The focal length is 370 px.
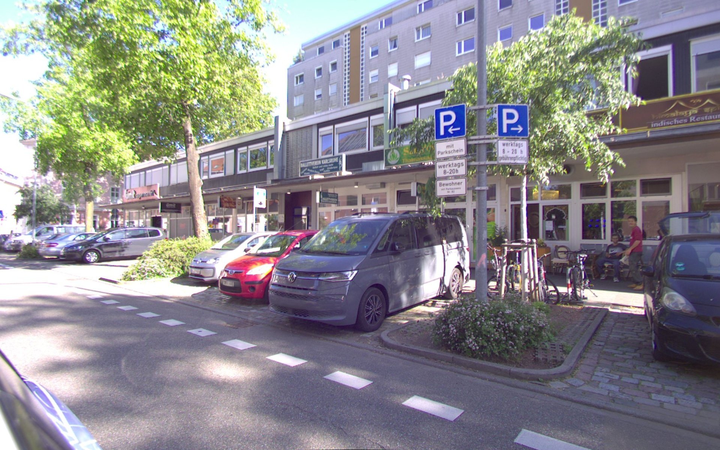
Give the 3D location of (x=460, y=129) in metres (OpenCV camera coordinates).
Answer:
(1.37, -1.18, 4.83)

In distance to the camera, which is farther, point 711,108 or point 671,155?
point 671,155

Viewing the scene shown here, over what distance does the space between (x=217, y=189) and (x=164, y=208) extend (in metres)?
4.90

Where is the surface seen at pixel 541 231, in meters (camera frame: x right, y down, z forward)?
(6.18, 0.24, 12.36)

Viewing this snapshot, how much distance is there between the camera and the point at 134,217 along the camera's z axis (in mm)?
33960

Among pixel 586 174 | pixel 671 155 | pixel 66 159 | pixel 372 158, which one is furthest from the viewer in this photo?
pixel 66 159

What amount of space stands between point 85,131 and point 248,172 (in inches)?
344

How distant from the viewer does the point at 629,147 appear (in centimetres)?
962

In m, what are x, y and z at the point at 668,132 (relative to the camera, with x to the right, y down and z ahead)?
(8.71, -2.45, 10.39)

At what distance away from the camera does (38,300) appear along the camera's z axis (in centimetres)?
840

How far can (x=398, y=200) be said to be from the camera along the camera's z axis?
16078mm

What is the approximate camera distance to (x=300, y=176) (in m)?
20.1

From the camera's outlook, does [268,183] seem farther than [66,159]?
No

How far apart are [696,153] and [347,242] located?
10121mm

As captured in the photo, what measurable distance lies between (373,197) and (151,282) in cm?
1017

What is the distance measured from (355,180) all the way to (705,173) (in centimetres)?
1088

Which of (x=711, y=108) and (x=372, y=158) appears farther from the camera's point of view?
(x=372, y=158)

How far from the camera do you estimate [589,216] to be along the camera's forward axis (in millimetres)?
11666

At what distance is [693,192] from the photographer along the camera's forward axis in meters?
10.1

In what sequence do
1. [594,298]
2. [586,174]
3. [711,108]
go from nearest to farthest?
[594,298] < [711,108] < [586,174]

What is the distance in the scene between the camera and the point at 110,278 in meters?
12.6

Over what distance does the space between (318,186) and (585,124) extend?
1171 cm

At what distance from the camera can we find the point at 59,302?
26.5 feet
